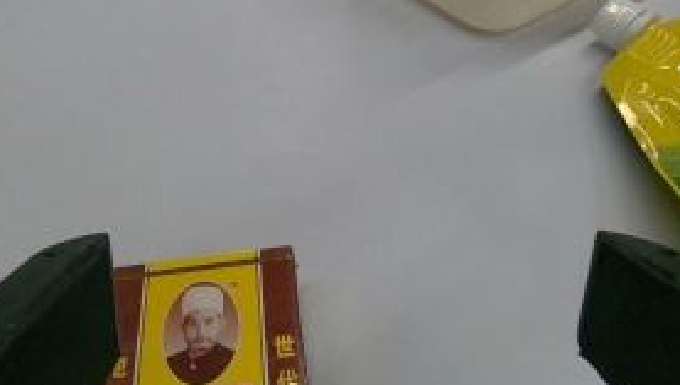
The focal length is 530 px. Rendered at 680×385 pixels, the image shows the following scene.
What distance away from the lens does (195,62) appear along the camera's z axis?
10.99 inches

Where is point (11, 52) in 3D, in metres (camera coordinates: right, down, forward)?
(-0.188, -0.080, 0.292)

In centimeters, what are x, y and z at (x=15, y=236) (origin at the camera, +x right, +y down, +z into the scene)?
(-13.1, 1.8, 20.3)

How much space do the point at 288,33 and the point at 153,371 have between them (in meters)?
0.207

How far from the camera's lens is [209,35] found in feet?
0.973

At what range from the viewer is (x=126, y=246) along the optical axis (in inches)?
7.82

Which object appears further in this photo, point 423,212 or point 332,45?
point 332,45

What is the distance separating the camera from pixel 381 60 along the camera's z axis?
0.904ft

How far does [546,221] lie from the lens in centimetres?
20.4

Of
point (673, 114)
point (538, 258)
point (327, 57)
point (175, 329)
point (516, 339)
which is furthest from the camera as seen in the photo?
point (327, 57)

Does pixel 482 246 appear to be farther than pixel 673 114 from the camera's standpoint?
No

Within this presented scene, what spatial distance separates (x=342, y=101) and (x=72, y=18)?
0.184 m

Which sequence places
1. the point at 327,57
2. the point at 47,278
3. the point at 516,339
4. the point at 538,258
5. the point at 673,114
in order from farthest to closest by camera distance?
the point at 327,57 > the point at 673,114 > the point at 538,258 > the point at 516,339 > the point at 47,278

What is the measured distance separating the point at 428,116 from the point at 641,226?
0.094 meters

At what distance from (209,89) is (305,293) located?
0.129m

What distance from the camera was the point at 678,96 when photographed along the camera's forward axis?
0.739 feet

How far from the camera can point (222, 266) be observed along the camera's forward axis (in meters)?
0.164

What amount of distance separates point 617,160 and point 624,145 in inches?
0.39

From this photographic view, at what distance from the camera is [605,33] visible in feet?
0.869

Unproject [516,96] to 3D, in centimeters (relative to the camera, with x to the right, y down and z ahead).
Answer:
(7.9, -4.3, 25.3)

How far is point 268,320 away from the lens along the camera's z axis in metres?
0.151

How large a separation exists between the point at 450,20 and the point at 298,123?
0.366ft

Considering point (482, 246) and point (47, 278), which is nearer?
point (47, 278)
